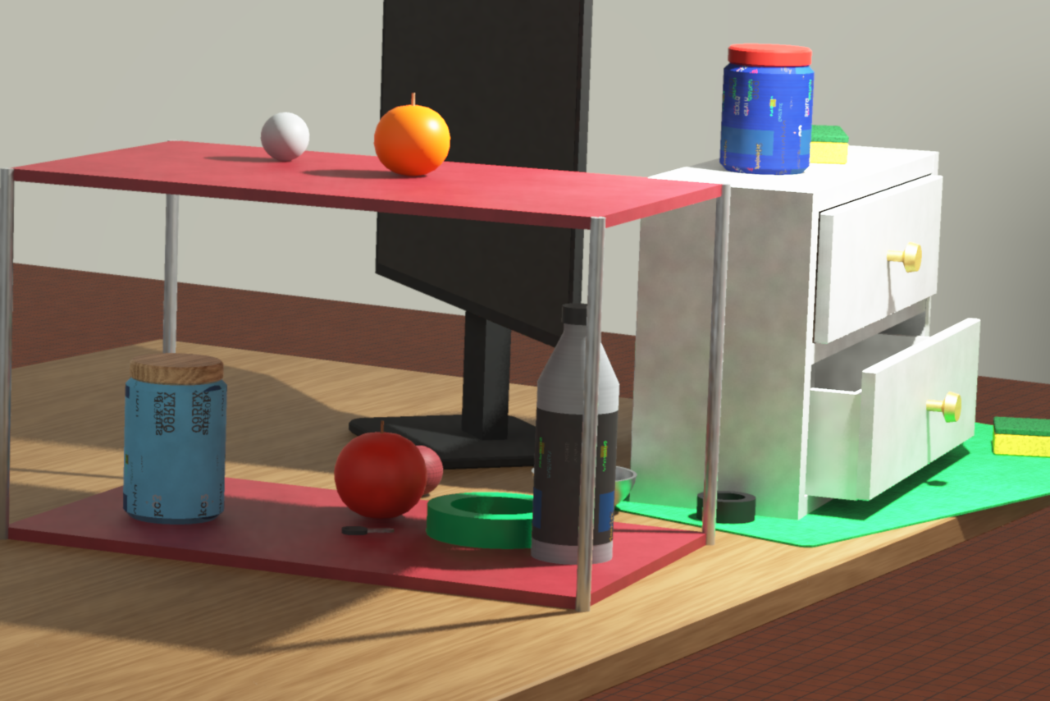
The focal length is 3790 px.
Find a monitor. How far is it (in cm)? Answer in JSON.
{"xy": [486, 269], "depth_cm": 345.6}
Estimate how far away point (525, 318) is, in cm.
336.8
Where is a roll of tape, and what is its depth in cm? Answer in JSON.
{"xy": [481, 520], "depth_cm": 302.2}
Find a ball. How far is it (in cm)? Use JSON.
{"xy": [285, 136], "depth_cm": 310.2}
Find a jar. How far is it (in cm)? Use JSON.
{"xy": [175, 438], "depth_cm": 305.7}
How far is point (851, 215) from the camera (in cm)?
325.6
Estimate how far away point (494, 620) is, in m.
2.81
